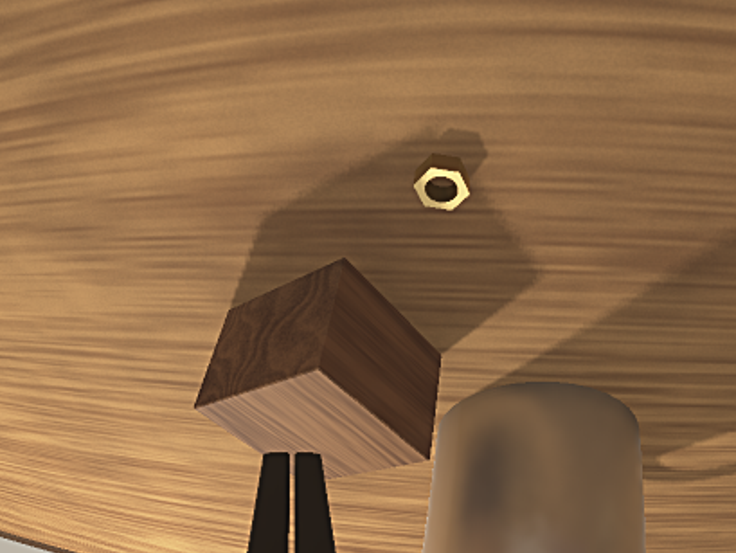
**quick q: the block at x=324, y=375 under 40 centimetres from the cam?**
yes

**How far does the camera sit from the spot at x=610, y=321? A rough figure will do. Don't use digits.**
twenty centimetres

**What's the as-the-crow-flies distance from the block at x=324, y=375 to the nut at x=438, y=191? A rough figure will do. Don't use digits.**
six centimetres

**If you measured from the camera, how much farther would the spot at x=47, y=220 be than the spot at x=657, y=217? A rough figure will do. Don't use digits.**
four centimetres

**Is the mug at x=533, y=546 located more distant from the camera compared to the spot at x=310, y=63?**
yes

